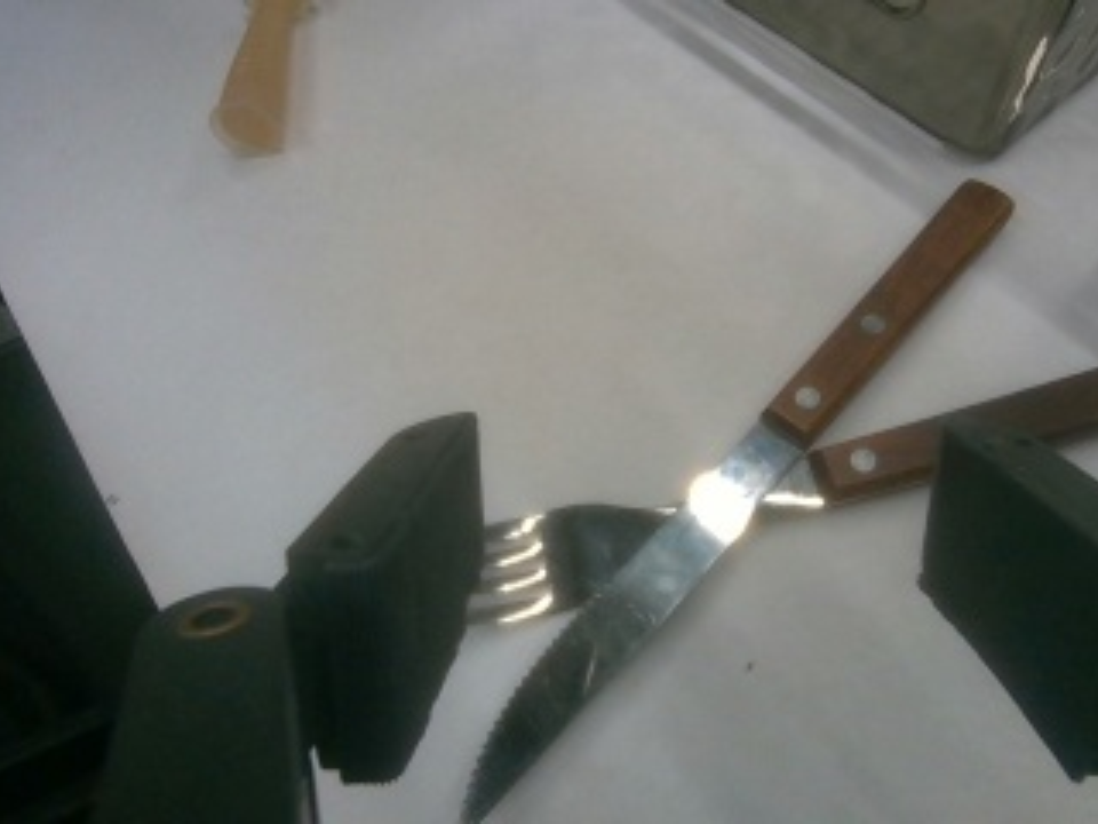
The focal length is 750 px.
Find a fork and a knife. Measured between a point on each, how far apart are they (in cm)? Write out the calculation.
Fork: pixel (561, 551), depth ≈ 17.4 cm
Knife: pixel (605, 636), depth ≈ 16.1 cm
Gap in the image plane ≈ 1.9 cm
Depth gap = 17.4 − 16.1 = 1.3 cm
Total distance = √(gap in the image plane² + depth gap²) = √(1.9² + 1.3²) = 2.3 cm
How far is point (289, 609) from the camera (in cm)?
6.6
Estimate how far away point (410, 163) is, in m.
0.236
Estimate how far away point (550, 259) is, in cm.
21.5
